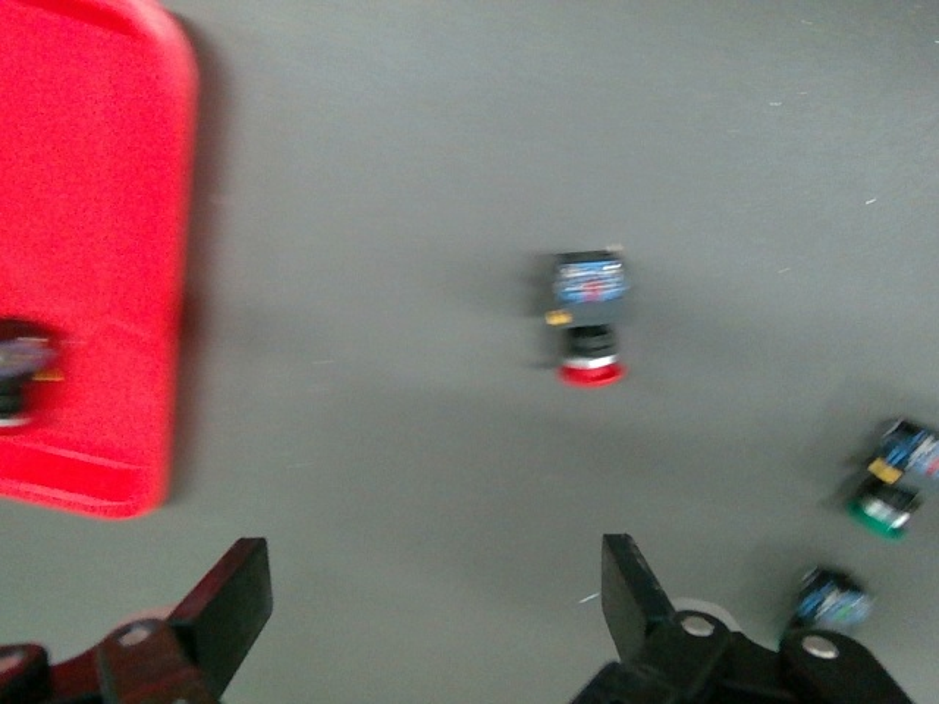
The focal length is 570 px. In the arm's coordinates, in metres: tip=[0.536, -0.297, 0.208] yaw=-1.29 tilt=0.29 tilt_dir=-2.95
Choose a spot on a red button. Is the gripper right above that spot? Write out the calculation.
Red button: at (587, 314)
Where the gripper would land: (465, 331)
Gap right in the picture ≈ 0.072 m
Gap up in the picture ≈ 0.019 m
Picture right, in the arm's axes = (cos(yaw), sin(yaw)) = (cos(-1.29), sin(-1.29)) = (0.277, -0.961)
Picture up, in the arm's axes = (-sin(yaw), cos(yaw)) = (0.961, 0.277)
Move = gap right · picture right + gap up · picture up = 0.072 · (0.277, -0.961) + 0.019 · (0.961, 0.277) = (0.038, -0.064) m
New position = tip + move = (0.536, -0.297) + (0.038, -0.064) = (0.574, -0.361) m
Distance to move = √(0.038² + (-0.064)²) = 0.074 m
Lined up (within 0.02 m)? 0.074 ≥ 0.02, so no
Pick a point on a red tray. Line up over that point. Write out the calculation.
Red tray: at (88, 250)
Where the gripper would land: (465, 331)
Gap right in the picture ≈ -0.232 m
Gap up in the picture ≈ 0.058 m
Picture right, in the arm's axes = (cos(yaw), sin(yaw)) = (cos(-1.29), sin(-1.29)) = (0.277, -0.961)
Picture up, in the arm's axes = (-sin(yaw), cos(yaw)) = (0.961, 0.277)
Move = gap right · picture right + gap up · picture up = -0.232 · (0.277, -0.961) + 0.058 · (0.961, 0.277) = (-0.009, 0.239) m
New position = tip + move = (0.536, -0.297) + (-0.009, 0.239) = (0.527, -0.058) m
Distance to move = √((-0.009)² + 0.239²) = 0.239 m
Lined up already (within 0.02 m)? 0.239 ≥ 0.02, so no
